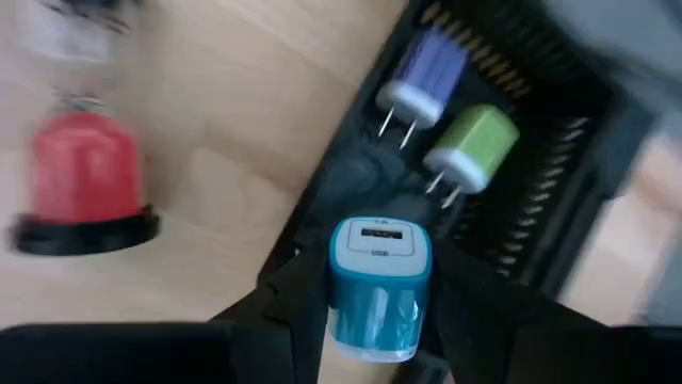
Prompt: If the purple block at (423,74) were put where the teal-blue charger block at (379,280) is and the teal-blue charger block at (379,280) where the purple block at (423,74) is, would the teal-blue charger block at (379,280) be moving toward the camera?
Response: No.

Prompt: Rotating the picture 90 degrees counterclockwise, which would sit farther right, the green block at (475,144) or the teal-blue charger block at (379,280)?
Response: The teal-blue charger block.

